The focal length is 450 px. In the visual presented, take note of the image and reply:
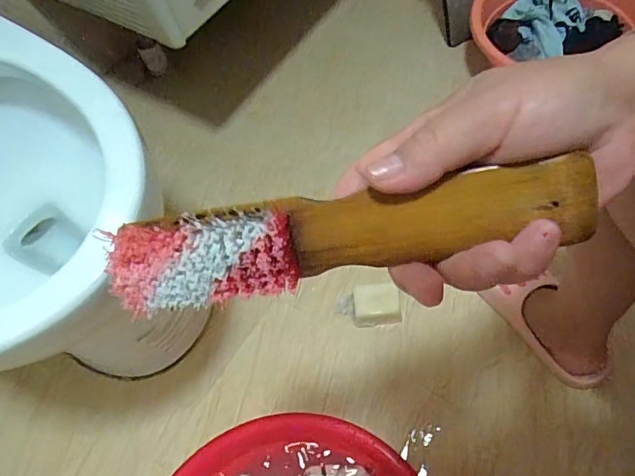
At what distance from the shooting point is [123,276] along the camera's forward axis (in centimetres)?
21.2

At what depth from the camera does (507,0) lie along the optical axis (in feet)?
2.78

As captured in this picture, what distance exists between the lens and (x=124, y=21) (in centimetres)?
72.6

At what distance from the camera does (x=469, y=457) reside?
25.02 inches

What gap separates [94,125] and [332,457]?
534mm

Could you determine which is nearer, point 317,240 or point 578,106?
point 578,106

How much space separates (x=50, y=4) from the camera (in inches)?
35.96

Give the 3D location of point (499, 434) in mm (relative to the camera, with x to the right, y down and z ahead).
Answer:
(269, 288, 639)

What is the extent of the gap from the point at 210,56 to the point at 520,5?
64.9 cm

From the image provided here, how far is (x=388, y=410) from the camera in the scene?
0.69 meters

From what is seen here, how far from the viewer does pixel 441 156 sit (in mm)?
175

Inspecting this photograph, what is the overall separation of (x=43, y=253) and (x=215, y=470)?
0.40 m

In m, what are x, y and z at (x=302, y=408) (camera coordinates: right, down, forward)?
(-0.019, 0.260, 0.699)

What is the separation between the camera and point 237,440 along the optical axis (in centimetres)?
57.2

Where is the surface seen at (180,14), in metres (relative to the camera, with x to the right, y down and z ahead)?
(-0.197, -0.329, 0.673)

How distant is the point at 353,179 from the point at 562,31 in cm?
81.8

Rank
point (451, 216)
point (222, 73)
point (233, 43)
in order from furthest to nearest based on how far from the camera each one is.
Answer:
point (222, 73) → point (233, 43) → point (451, 216)

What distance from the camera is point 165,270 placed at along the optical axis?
8.11 inches

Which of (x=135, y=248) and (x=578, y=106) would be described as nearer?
(x=578, y=106)

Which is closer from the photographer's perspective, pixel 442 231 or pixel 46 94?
pixel 442 231

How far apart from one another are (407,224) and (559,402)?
0.59 meters

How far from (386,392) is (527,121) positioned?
597 millimetres

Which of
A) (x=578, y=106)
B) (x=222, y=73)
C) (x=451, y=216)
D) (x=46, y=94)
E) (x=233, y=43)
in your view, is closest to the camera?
(x=578, y=106)
